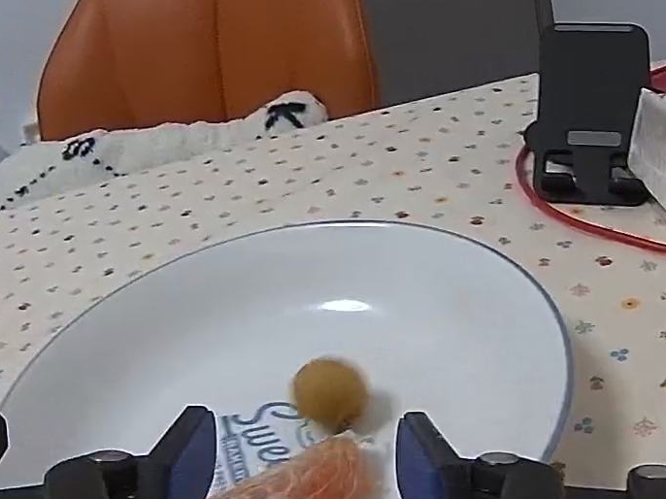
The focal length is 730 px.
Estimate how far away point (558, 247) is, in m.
0.333
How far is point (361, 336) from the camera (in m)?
0.293
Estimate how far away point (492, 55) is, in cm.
177.2
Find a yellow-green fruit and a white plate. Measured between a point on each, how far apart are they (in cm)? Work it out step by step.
Yellow-green fruit: at (327, 388), depth ≈ 25.0 cm
White plate: at (451, 331), depth ≈ 27.1 cm
Difference in the image plane ≈ 5.1 cm
Depth difference = 27.1 − 25.0 = 2.1 cm
Distance = √(difference in the image plane² + depth difference²) = √(5.1² + 2.1²) = 5.5 cm
